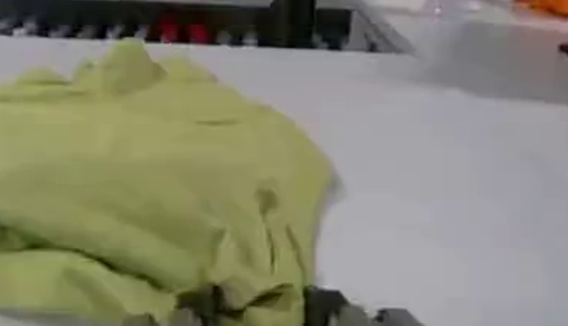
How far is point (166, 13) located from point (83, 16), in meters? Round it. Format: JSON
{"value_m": 0.2}
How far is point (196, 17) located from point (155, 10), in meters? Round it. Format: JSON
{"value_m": 0.1}
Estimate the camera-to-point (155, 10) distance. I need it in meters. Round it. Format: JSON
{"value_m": 1.3}
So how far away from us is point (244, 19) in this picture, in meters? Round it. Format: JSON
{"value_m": 1.3}
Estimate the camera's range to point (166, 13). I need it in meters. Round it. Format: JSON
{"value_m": 1.3}
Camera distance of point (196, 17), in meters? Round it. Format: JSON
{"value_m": 1.3}
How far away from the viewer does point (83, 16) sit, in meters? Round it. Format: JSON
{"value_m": 1.3}
